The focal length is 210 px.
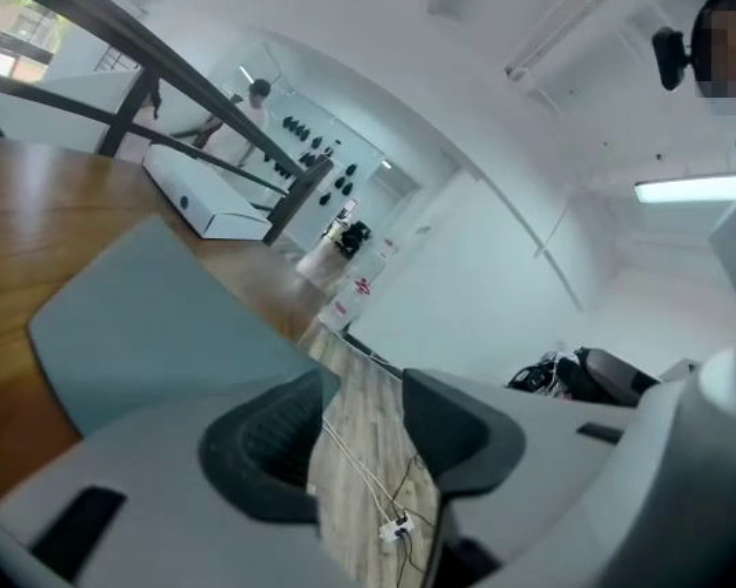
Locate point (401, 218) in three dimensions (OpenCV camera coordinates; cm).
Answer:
(58.4, -128.7, 336.9)

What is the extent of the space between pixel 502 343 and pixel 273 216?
9.029 feet

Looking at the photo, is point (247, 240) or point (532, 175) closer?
point (247, 240)

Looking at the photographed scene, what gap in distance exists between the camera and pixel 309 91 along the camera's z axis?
2.69m

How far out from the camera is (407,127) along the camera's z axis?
9.375ft

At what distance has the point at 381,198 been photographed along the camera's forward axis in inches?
242.50

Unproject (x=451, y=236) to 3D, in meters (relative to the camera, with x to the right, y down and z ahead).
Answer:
(0.791, -0.535, 1.838)

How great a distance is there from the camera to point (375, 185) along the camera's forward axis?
603.4 cm

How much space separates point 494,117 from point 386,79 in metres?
1.14

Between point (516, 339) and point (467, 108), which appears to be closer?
point (467, 108)

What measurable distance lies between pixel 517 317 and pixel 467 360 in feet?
2.46

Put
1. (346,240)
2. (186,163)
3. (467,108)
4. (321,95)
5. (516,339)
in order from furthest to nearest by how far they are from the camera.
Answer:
(346,240) → (321,95) → (516,339) → (467,108) → (186,163)

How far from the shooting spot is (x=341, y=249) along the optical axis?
19.984 feet

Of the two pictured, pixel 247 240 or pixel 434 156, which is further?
pixel 434 156

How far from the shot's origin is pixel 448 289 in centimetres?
198.5

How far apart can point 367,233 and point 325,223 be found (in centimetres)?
266.7

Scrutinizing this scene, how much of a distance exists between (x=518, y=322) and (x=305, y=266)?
9.655 feet

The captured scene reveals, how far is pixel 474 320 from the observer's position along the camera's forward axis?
209.1 centimetres

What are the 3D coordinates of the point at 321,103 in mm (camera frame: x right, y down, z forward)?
(-841, -3483, 2859)

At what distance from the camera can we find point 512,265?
1.93 m

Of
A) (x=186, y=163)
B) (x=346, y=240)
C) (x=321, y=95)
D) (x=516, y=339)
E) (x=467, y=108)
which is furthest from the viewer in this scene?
(x=346, y=240)

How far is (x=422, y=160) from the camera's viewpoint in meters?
3.15

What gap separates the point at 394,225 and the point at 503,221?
71.21 inches
